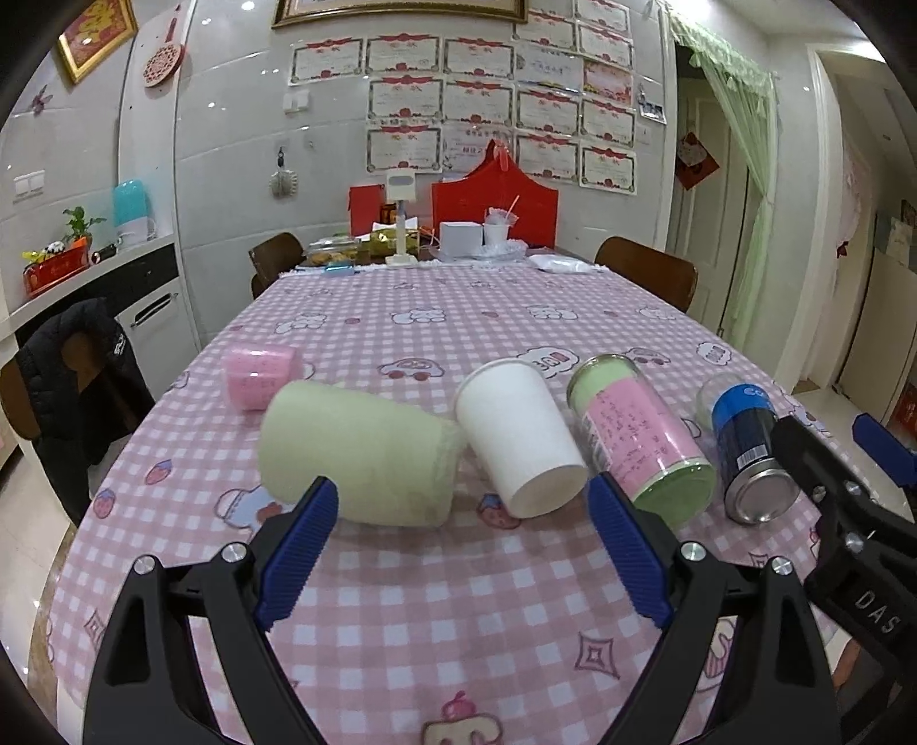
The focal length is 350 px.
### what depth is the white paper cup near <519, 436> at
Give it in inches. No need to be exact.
About 8in.

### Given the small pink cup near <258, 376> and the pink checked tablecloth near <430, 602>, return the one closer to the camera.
The pink checked tablecloth is nearer the lens.

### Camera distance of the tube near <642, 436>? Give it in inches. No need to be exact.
Roughly 7in from the viewpoint.

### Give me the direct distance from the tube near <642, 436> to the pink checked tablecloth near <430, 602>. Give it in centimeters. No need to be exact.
About 15cm, straight-line.

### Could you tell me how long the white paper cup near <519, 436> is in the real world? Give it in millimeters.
I make the white paper cup near <519, 436> about 105mm.

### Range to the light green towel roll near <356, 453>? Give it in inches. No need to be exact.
Roughly 7in.

